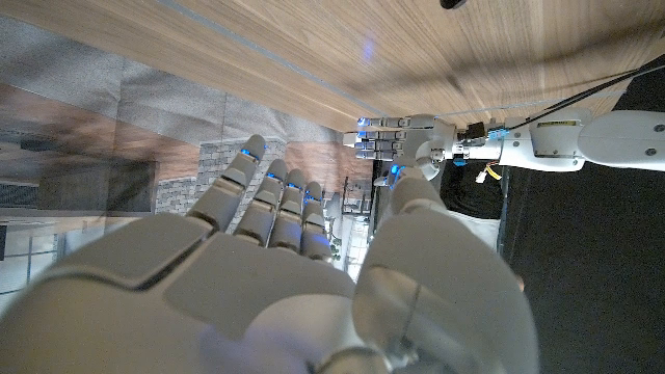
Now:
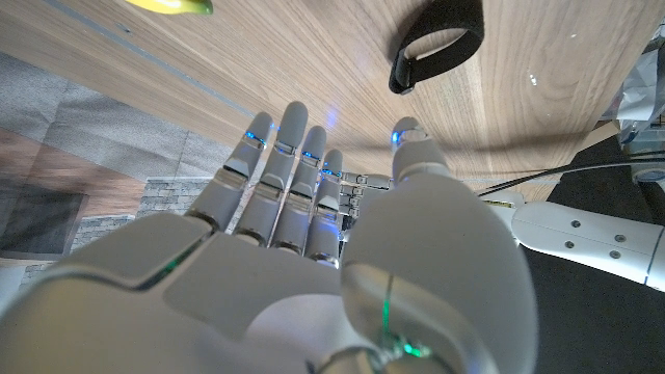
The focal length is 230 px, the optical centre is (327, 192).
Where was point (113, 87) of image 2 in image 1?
[162, 58]
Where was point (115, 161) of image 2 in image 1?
[173, 130]
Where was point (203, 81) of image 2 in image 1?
[245, 35]
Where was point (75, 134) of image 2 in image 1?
[138, 109]
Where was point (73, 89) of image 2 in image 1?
[128, 67]
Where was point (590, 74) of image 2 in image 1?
out of view
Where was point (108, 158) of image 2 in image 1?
[167, 128]
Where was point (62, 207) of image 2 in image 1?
[143, 173]
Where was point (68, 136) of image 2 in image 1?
[133, 111]
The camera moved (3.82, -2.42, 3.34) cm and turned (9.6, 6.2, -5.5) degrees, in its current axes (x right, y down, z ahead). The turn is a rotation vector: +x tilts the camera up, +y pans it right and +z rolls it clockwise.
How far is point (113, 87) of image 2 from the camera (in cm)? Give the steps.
In image 1: (162, 58)
Lens distortion: small, but non-square pixels can throw off triangulation
Depth by eye ≈ 42.1 cm
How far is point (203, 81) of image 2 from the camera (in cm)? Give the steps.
In image 1: (245, 35)
Lens distortion: small, but non-square pixels can throw off triangulation
Depth by eye ≈ 34.7 cm
